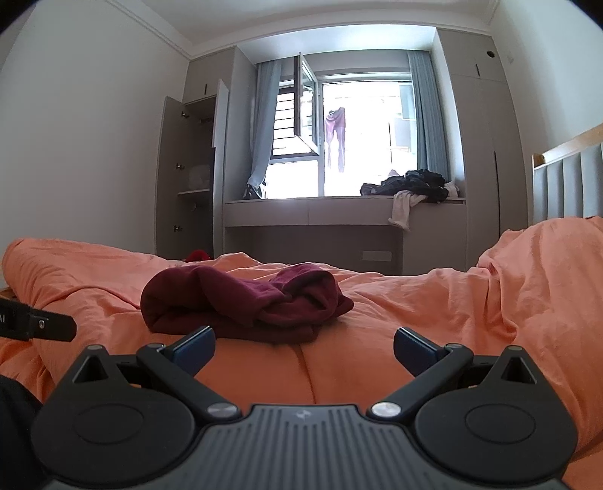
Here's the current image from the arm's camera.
Can you tell if the spot at (254, 133) is closer to the camera than the garment @ (241, 302)? Return a boolean.
False

How much more remote from the camera is the spot at (328, 186) than the spot at (470, 132)? Reply in plain English.
Depth-wise, the spot at (328, 186) exceeds the spot at (470, 132) by 1.07 m.

what is distance of the spot at (264, 236) to the camera
Reply in plain English.
The scene depth at the spot at (264, 236) is 2.60 m.

